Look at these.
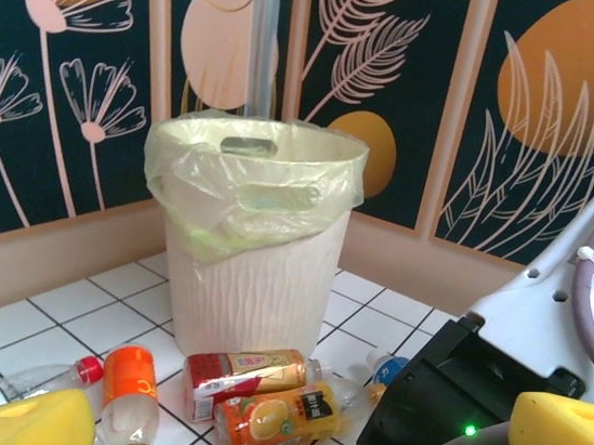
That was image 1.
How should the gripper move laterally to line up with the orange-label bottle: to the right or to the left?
left

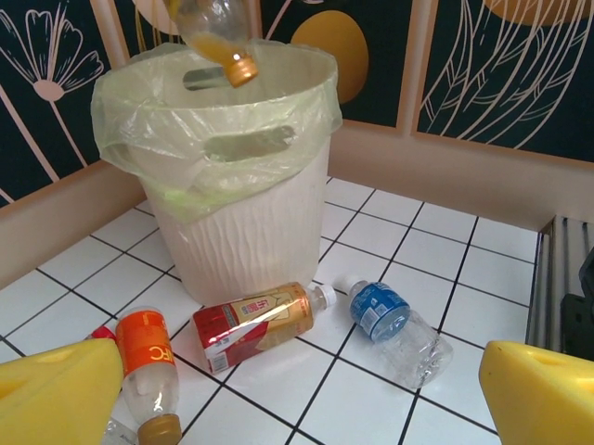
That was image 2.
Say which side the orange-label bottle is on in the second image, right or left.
left

